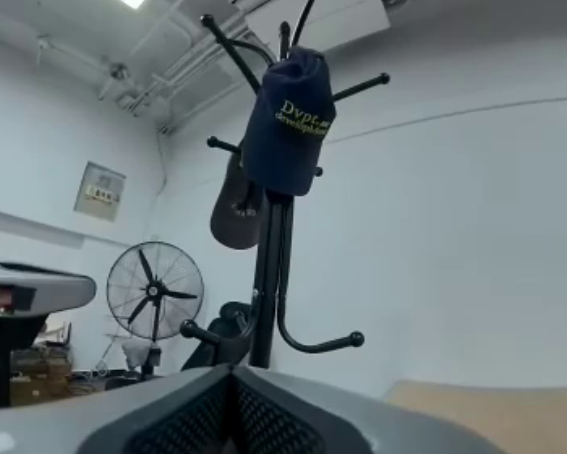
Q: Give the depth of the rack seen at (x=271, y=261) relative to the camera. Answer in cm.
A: 35.1 cm
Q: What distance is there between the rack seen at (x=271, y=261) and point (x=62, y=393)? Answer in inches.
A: 91.8 in
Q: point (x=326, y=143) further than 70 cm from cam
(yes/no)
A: yes
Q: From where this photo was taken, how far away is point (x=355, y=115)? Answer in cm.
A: 156.9 cm
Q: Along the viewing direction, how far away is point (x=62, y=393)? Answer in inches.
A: 47.5 in
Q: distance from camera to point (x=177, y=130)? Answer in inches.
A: 107.7 in
